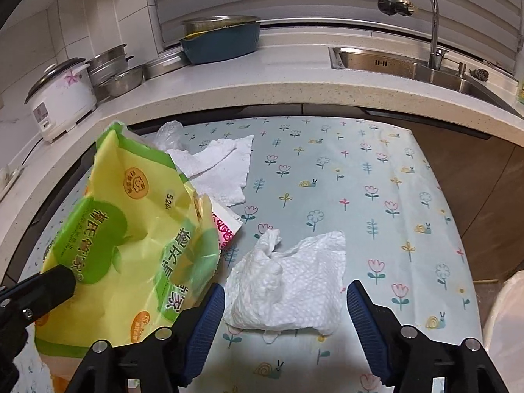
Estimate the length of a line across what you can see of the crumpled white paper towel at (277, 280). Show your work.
Actual size ≈ 9.3 cm
Endpoints: (227, 278), (342, 284)
Apparent size = √((342 - 227)² + (284 - 278)²) = 115 px
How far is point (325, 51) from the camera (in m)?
0.57
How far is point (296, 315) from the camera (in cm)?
14.5
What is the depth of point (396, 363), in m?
0.06
